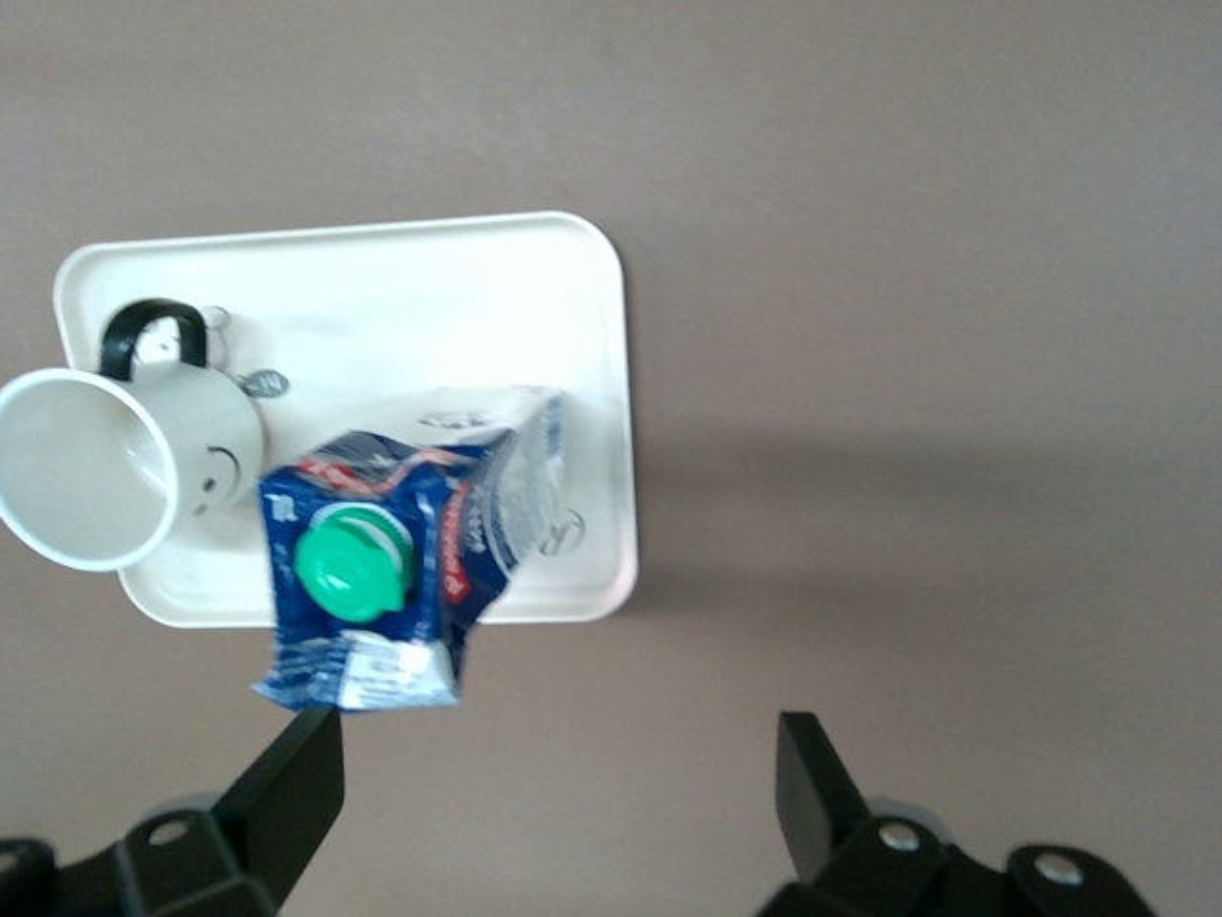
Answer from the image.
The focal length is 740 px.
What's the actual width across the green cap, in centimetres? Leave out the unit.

3.4

